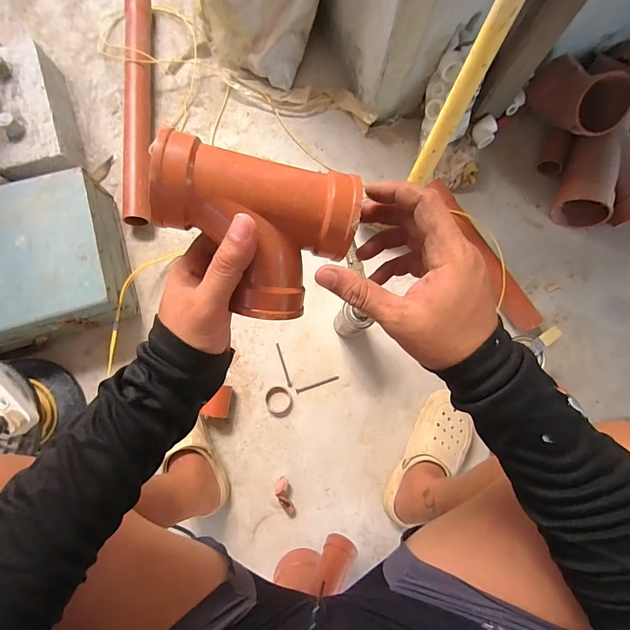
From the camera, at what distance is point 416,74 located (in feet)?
2.51

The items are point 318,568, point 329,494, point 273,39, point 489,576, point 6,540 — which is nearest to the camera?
point 6,540

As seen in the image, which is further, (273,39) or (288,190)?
(273,39)

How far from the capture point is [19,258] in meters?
0.65

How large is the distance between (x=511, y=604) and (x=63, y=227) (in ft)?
2.86

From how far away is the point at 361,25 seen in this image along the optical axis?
73.2 cm

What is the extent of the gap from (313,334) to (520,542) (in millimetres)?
525

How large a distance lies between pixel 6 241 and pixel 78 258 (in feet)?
0.49

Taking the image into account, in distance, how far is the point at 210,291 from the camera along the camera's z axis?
0.704 feet

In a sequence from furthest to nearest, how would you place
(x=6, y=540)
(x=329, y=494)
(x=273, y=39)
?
1. (x=273, y=39)
2. (x=329, y=494)
3. (x=6, y=540)

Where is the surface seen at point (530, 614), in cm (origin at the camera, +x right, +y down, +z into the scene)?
(18.8, 26.1, 29.6)

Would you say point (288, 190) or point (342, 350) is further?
point (342, 350)

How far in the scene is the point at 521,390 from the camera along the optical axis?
0.22m

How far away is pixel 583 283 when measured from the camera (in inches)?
32.69

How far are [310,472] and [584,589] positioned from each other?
1.802ft

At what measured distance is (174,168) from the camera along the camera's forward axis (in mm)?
201

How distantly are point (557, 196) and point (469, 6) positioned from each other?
460 mm

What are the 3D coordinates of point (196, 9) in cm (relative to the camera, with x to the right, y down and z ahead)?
(-28.6, -74.1, 82.1)

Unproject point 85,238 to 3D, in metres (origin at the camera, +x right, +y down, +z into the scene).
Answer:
(-0.444, -0.149, 0.655)

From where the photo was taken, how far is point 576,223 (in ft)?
2.73

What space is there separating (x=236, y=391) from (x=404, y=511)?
1.359 feet

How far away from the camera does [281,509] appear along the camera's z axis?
705 mm

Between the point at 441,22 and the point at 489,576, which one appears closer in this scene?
the point at 489,576
